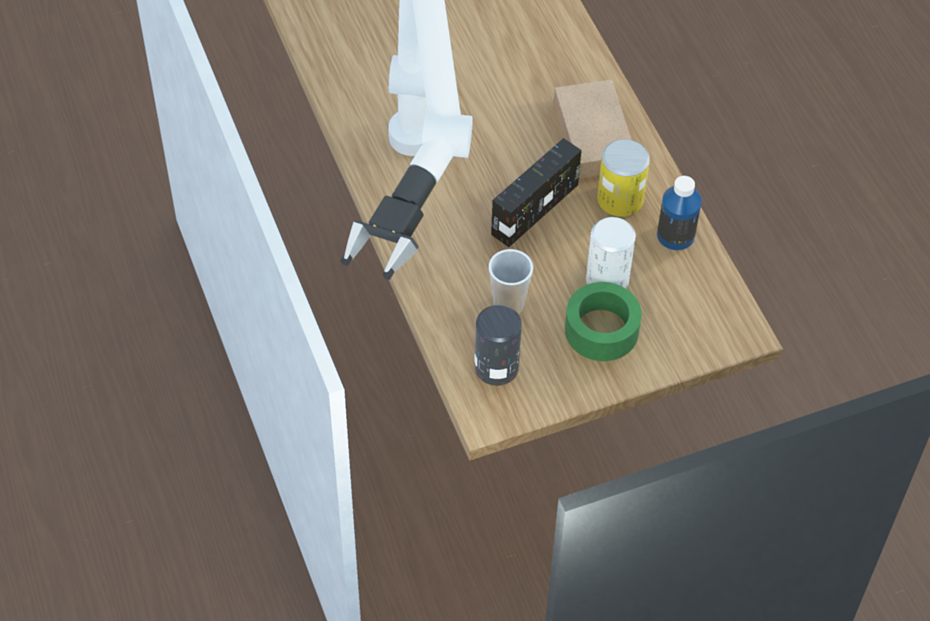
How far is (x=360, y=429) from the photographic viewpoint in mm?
3515

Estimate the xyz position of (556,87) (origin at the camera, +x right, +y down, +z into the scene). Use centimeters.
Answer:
(15.1, -36.5, 306.6)

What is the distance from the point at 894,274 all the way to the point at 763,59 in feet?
2.02

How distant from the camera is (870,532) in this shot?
2.64m

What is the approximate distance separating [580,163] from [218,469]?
962 millimetres

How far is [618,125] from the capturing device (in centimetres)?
302.1

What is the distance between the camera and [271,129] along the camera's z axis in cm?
394.0

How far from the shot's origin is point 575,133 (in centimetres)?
301.0

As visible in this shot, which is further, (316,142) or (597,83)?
(316,142)

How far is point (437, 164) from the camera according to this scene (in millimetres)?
2631

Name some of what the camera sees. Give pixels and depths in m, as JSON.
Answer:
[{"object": "box", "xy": [590, 121], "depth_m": 3.026}, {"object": "bottle", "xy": [679, 214], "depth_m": 2.854}]

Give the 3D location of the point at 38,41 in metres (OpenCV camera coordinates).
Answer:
(-0.929, -0.585, 4.075)

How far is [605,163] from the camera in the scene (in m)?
2.89

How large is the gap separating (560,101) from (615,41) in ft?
3.58

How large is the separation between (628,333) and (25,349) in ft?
4.51

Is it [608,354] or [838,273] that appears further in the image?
[838,273]

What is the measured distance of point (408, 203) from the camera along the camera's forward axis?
2606 millimetres

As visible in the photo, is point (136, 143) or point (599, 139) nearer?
point (599, 139)
